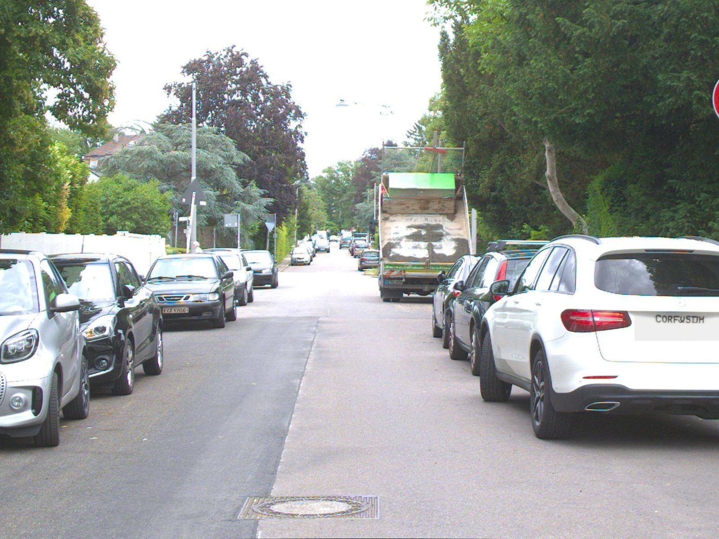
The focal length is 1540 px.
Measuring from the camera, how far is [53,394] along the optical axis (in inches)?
458

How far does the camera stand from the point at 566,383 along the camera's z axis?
11.8 meters

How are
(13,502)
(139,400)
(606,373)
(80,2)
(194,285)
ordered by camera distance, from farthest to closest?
(194,285) > (80,2) > (139,400) > (606,373) > (13,502)

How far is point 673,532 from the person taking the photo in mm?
8438

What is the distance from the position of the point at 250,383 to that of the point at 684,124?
13.4 m

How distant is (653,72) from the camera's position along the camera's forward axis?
25.7 m

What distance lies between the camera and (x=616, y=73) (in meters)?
25.6

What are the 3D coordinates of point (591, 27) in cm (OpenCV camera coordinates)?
(381, -396, 2529)

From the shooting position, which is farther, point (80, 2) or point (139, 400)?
point (80, 2)

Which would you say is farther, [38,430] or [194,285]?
[194,285]

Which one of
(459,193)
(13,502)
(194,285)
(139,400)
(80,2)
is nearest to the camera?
(13,502)

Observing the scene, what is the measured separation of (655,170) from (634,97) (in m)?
3.04

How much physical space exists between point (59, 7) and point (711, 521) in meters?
12.6

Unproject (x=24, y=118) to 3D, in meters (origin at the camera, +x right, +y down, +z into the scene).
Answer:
(-4.45, -1.99, 20.43)

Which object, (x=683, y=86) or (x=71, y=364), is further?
(x=683, y=86)

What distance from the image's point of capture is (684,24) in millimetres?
24728

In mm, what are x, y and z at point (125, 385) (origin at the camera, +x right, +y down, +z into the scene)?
(-2405, 1181, 15820)

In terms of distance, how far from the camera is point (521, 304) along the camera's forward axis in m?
14.2

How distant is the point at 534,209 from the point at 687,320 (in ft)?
122

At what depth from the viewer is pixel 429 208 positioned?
43570 millimetres

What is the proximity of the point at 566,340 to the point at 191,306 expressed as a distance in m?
16.9

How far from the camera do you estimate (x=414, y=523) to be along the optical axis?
27.4 feet

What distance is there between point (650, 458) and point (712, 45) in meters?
13.8
